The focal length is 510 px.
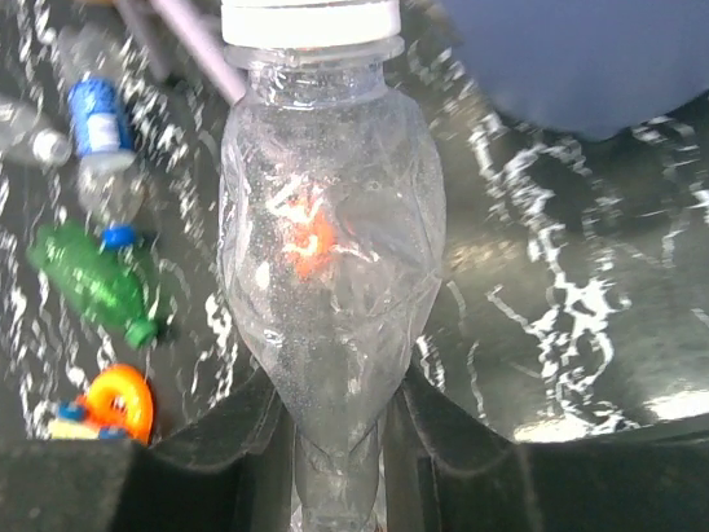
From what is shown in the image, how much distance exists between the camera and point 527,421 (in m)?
0.375

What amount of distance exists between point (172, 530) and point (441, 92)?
16.61 inches

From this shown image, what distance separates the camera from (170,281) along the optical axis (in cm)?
52.7

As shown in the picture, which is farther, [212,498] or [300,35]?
[300,35]

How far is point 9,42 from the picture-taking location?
2.205ft

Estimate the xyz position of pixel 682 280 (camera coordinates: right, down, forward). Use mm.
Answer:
(222, 10, 342)

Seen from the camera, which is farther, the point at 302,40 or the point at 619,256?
the point at 619,256

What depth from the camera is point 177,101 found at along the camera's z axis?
0.541 m

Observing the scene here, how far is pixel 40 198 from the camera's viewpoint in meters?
0.623

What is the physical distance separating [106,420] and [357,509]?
1.631ft

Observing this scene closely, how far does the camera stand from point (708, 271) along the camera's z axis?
33.7 centimetres

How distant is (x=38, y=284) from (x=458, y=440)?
67.3 cm

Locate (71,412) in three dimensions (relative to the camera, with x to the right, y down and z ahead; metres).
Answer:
(-0.294, 0.152, 0.513)

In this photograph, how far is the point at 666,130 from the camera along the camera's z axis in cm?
35.3

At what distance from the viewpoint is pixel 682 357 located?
33.8 cm

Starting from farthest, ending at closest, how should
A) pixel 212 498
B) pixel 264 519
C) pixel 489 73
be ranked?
pixel 489 73 → pixel 264 519 → pixel 212 498

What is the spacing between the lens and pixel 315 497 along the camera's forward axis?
110 millimetres

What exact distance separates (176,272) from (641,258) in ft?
1.382

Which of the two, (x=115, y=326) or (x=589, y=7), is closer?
(x=589, y=7)

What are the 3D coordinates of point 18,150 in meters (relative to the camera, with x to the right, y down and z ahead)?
(-0.384, -0.132, 0.576)

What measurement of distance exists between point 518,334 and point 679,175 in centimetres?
15.4

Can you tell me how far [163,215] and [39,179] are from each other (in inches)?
8.57

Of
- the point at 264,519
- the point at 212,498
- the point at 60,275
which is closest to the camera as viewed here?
the point at 212,498
